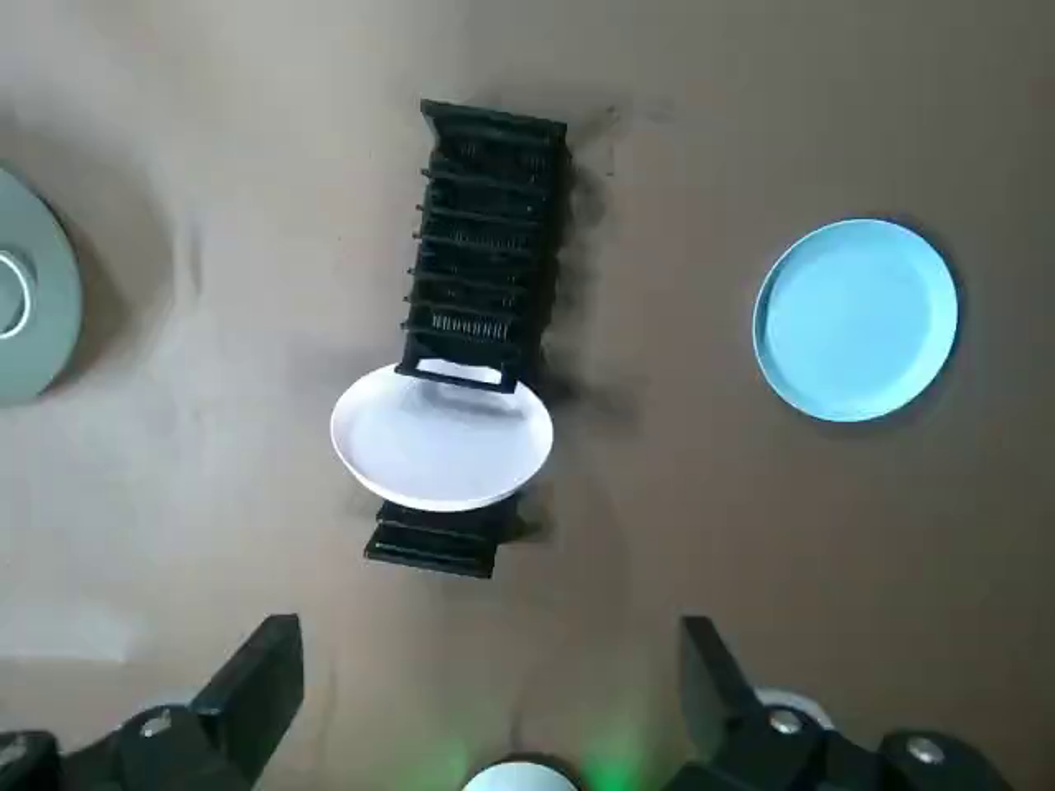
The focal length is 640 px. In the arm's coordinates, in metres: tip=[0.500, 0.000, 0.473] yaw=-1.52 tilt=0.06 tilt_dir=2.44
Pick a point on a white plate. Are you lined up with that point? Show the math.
White plate: at (431, 445)
Spot straight below the gripper: (543, 375)
Error right in the image ≈ -0.095 m
Error up in the image ≈ -0.049 m
Image right, in the arm's axes = (cos(yaw), sin(yaw)) = (cos(-1.52), sin(-1.52)) = (0.051, -0.999)
Image up, in the arm's axes = (-sin(yaw), cos(yaw)) = (0.999, 0.051)
Move = error right × image right + error up × image up = -0.095 × (0.051, -0.999) + (-0.049) × (0.999, 0.051) = (-0.054, 0.092) m
New position = tip + move = (0.500, 0.000) + (-0.054, 0.092) = (0.446, 0.092) m
Length of the move = √((-0.054)² + 0.092²) = 0.107 m
Lined up (within 0.02 m)? 0.107 ≥ 0.02, so no
